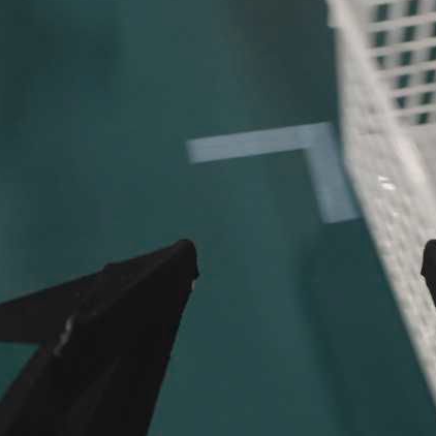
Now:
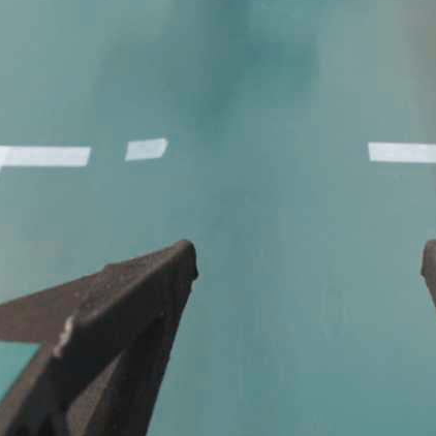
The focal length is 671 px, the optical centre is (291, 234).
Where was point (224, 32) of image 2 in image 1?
[10, 22]
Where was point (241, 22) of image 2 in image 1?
[29, 6]
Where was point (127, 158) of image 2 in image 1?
out of view
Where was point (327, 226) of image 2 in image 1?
hidden
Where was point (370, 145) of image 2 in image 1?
[192, 142]
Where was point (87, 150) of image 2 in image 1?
out of view
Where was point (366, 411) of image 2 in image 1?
out of view
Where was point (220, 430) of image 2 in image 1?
out of view
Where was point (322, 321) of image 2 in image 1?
hidden
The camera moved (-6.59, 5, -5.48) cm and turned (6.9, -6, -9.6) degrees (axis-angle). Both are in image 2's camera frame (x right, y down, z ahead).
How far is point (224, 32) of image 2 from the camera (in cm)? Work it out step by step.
Match in image 1: (10, 22)
Lens distortion: small
Without the rotation = (10, 22) rotated by (-6.9, 6, 9.6) degrees = (126, 78)
Disparity in x = 126 − 224 = -98 px
Pixels from centre = 126 − 291 = -165 px
Depth = (focal length × move right − pixels from centre × move ahead) ÷ disparity = (671 × (-6.59) − (-165) × (-5.48)) ÷ (-98) = (-4421.89 − 904.2) ÷ (-98) = -5326.09 ÷ (-98) = 54.3 cm
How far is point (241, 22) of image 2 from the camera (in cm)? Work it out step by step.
Match in image 1: (29, 6)
Lens distortion: small
Without the rotation = (29, 6) rotated by (-6.9, 6, 9.6) degrees = (146, 67)
Disparity in x = 146 − 241 = -95 px
Pixels from centre = 146 − 291 = -145 px
Depth = (focal length × move right − pixels from centre × move ahead) ÷ disparity = (671 × (-6.59) − (-145) × (-5.48)) ÷ (-95) = (-4421.89 − 794.6) ÷ (-95) = -5216.49 ÷ (-95) = 54.9 cm
